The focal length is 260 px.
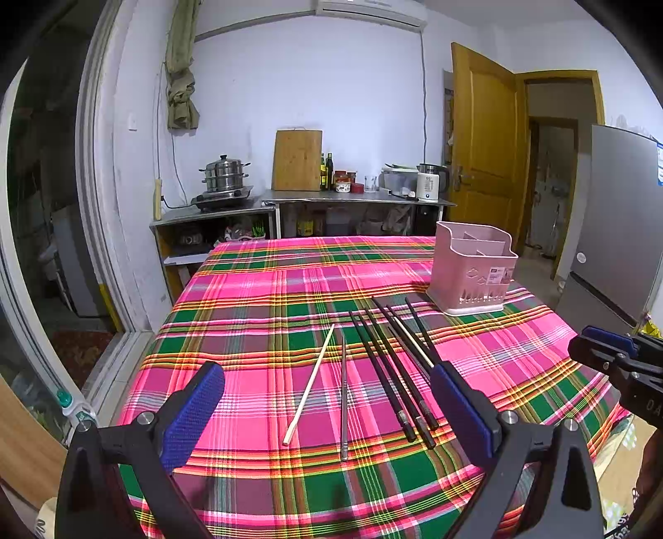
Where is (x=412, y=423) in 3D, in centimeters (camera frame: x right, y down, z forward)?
(8.7, 13.9, 23.0)

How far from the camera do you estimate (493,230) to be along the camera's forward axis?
427 mm

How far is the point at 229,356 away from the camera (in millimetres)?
316

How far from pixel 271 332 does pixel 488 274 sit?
1.205 ft

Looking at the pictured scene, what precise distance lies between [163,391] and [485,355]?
0.433 m

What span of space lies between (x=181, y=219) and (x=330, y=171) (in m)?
1.026

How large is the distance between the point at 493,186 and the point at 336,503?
6.794 feet

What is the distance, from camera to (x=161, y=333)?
0.343 meters

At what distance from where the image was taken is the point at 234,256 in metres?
0.624

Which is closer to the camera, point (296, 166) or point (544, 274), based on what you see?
point (296, 166)

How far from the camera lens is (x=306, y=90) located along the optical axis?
1.374 m

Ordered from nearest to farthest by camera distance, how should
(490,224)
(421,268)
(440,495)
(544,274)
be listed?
1. (440,495)
2. (421,268)
3. (490,224)
4. (544,274)

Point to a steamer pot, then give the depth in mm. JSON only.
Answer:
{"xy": [226, 174], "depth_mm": 1282}

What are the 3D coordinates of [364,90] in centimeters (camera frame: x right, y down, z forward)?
(25.9, -145.0, 141.4)

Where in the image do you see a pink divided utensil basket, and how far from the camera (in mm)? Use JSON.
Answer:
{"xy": [473, 270], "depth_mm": 365}

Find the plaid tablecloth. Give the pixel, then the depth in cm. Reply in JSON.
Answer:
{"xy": [257, 299], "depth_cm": 43.7}

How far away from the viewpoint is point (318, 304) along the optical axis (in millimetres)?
429

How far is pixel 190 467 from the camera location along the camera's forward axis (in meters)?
0.172

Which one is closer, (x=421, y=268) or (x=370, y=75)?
(x=421, y=268)

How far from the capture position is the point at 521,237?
2.686 metres
